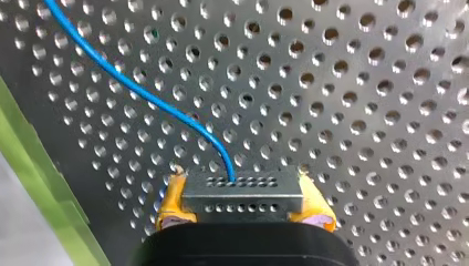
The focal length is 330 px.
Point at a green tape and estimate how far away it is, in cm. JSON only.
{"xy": [21, 149], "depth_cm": 26.5}
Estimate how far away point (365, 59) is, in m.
0.19
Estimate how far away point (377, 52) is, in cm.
19.2
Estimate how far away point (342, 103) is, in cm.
20.5
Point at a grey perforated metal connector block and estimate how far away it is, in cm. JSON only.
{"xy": [258, 198], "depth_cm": 10.7}
